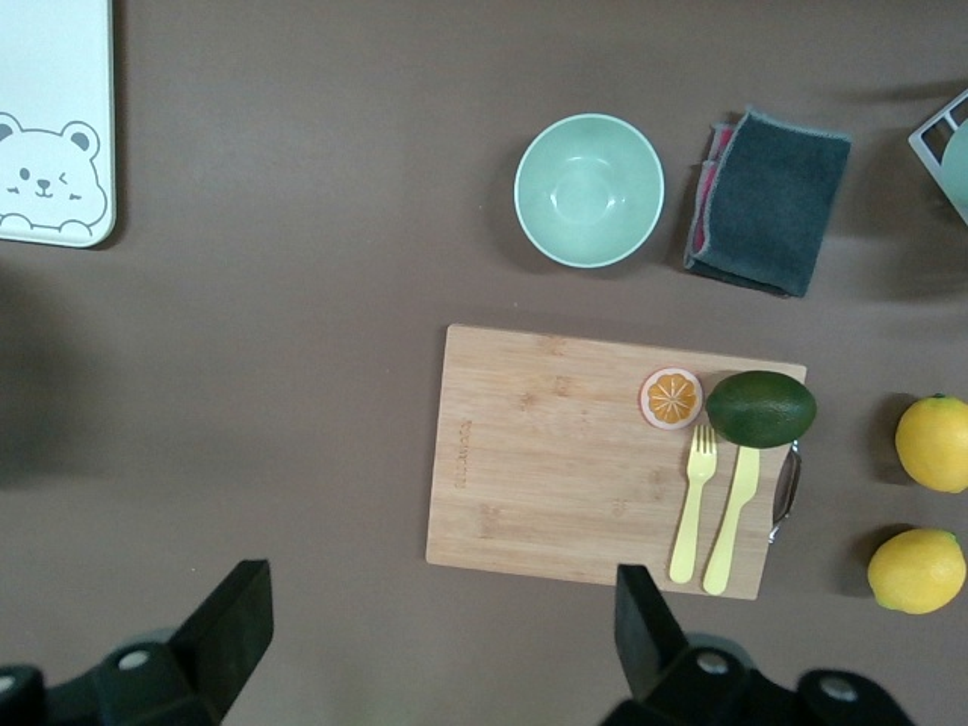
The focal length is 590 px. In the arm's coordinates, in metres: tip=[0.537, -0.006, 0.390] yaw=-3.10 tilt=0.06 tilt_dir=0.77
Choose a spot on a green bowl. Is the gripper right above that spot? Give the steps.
Green bowl: pixel (590, 189)
Spot straight below the gripper: (491, 365)
Offset right in the picture ≈ 0.088 m
Offset up in the picture ≈ 0.154 m
Picture right, in the arm's axes = (cos(yaw), sin(yaw)) = (cos(-3.10), sin(-3.10)) = (-0.999, -0.042)
Picture up, in the arm's axes = (-sin(yaw), cos(yaw)) = (0.042, -0.999)
Move = offset right × picture right + offset up × picture up = 0.088 × (-0.999, -0.042) + 0.154 × (0.042, -0.999) = (-0.081, -0.158) m
Target = tip + move = (0.537, -0.006) + (-0.081, -0.158) = (0.456, -0.164) m
Length of the move = √((-0.081)² + (-0.158)²) = 0.178 m
Lined up (within 0.02 m)? 0.178 ≥ 0.02, so no
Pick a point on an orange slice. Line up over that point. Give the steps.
Orange slice: pixel (670, 397)
Spot straight below the gripper: (491, 365)
Offset right in the picture ≈ 0.163 m
Offset up in the picture ≈ -0.030 m
Picture right, in the arm's axes = (cos(yaw), sin(yaw)) = (cos(-3.10), sin(-3.10)) = (-0.999, -0.042)
Picture up, in the arm's axes = (-sin(yaw), cos(yaw)) = (0.042, -0.999)
Move = offset right × picture right + offset up × picture up = 0.163 × (-0.999, -0.042) + (-0.030) × (0.042, -0.999) = (-0.164, 0.023) m
Target = tip + move = (0.537, -0.006) + (-0.164, 0.023) = (0.373, 0.017) m
Length of the move = √((-0.164)² + 0.023²) = 0.166 m
Already lined up (within 0.02 m)? 0.166 ≥ 0.02, so no
